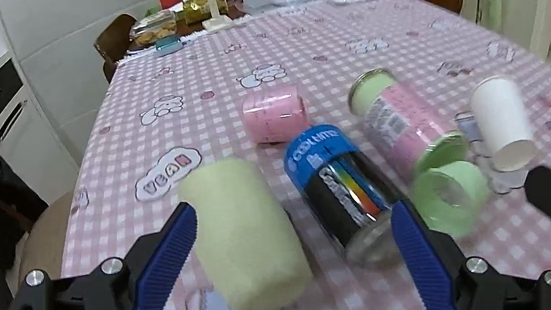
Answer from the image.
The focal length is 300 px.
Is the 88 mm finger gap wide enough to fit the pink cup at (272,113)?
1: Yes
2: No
1: Yes
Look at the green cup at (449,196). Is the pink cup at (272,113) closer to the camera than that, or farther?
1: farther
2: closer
1: farther
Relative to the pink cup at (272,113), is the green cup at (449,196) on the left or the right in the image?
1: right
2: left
1: right
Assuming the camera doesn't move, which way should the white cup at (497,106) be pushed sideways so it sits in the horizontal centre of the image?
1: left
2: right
1: left
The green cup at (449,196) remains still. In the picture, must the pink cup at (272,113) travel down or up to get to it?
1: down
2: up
1: down
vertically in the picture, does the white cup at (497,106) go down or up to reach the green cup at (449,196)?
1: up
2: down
2: down
